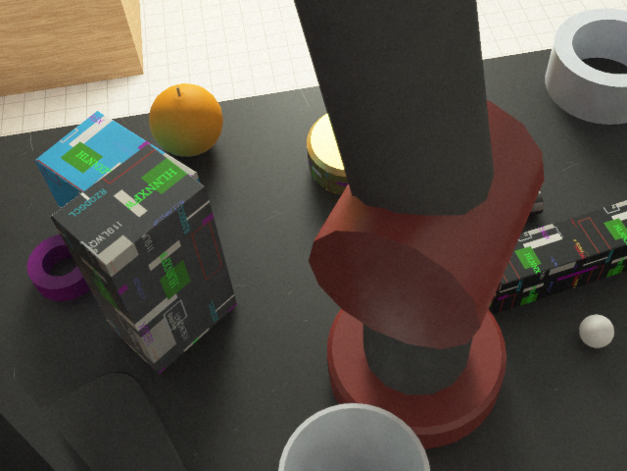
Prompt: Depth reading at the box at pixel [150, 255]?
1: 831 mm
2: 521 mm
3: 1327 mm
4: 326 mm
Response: 2

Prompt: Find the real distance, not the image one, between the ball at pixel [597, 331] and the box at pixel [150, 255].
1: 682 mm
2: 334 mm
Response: 2

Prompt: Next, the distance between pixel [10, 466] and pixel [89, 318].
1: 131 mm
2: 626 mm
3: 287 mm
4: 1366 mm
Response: 3

